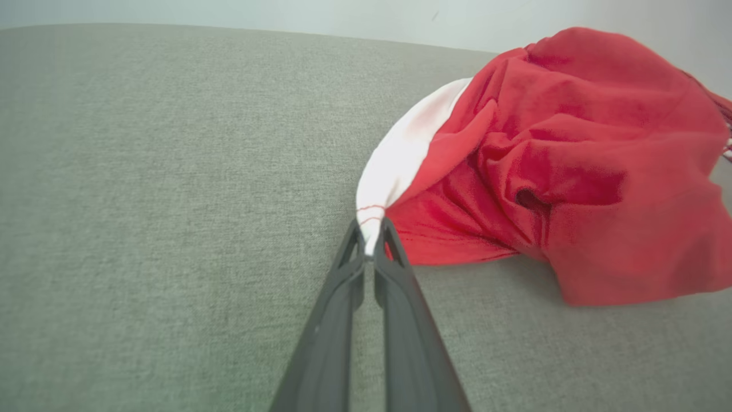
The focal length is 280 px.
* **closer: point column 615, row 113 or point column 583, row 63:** Point column 615, row 113.
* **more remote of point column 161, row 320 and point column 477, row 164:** Point column 477, row 164.
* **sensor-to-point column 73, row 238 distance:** 121mm.
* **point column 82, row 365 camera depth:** 99mm.
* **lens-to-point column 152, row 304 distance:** 114mm.
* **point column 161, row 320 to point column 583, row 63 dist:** 264mm.
